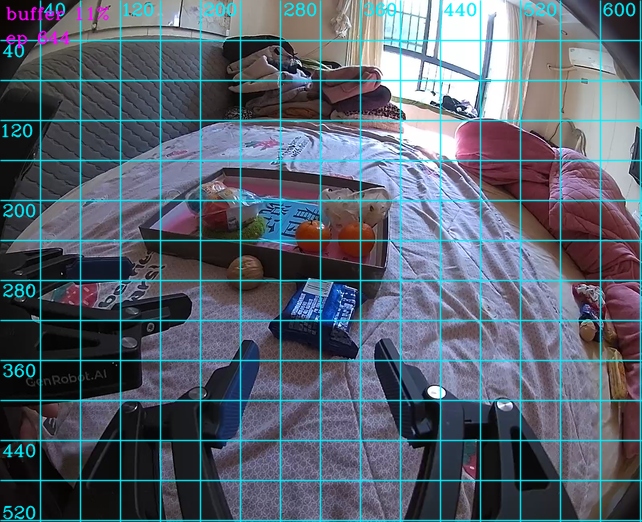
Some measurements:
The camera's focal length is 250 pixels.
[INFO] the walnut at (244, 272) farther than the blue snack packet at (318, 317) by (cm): 3.3
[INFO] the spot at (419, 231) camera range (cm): 33.5
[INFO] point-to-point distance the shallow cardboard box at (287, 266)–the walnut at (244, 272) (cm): 4.1
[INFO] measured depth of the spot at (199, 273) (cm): 23.8
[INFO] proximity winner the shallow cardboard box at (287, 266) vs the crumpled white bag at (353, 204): shallow cardboard box
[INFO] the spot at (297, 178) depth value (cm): 39.7
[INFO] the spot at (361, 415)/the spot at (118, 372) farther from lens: spot at (361, 415)
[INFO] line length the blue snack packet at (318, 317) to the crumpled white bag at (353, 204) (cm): 14.6
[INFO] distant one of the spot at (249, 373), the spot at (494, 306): spot at (494, 306)
